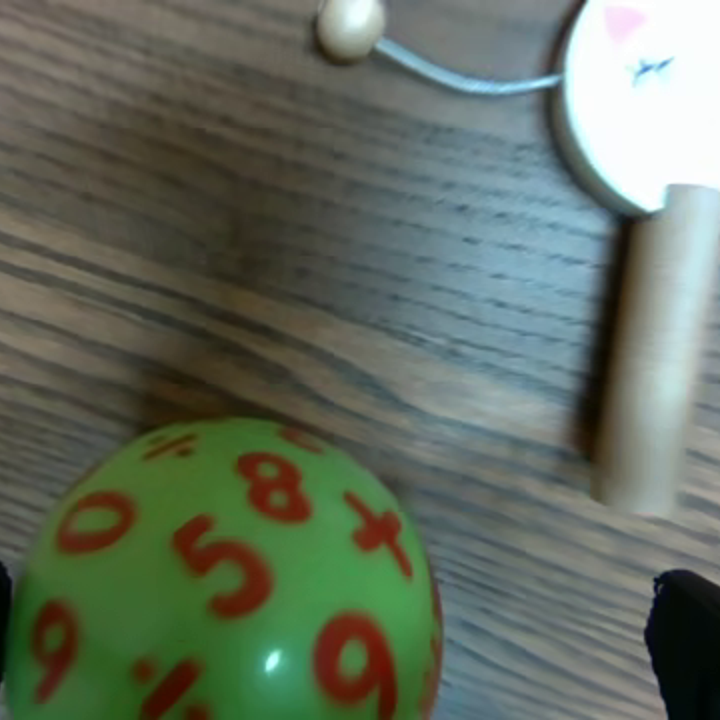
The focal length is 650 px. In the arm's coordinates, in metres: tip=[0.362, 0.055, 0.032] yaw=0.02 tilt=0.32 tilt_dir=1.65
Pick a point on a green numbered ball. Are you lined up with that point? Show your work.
Green numbered ball: pixel (229, 599)
Where the gripper would land: (329, 591)
Gap right in the image ≈ -0.011 m
Gap up in the image ≈ 0.009 m
Image right, in the arm's axes = (cos(yaw), sin(yaw)) = (cos(0.02), sin(0.02)) = (1.000, 0.020)
Image up, in the arm's axes = (-sin(yaw), cos(yaw)) = (-0.020, 1.000)
Move = gap right * image right + gap up * image up = -0.011 * (1.000, 0.020) + 0.009 * (-0.020, 1.000) = (-0.011, 0.009) m
Goal = tip + move = (0.362, 0.055) + (-0.011, 0.009) = (0.351, 0.064) m
Length of the move = sqrt((-0.011)^2 + 0.009^2) = 0.014 m
Lined up (within 0.02 m)? 0.014 < 0.02, so yes
